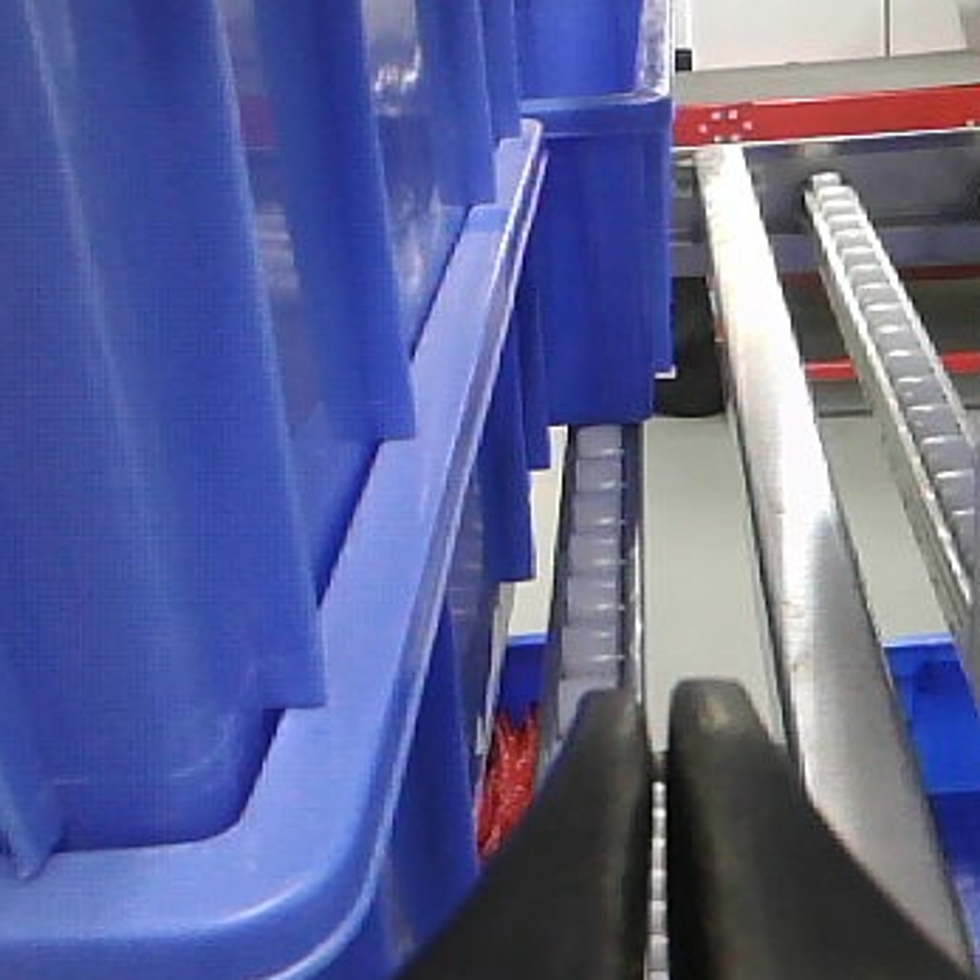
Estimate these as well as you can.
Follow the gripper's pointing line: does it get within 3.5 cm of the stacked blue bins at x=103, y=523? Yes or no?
no
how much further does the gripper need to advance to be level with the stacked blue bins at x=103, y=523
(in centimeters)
6.8 cm
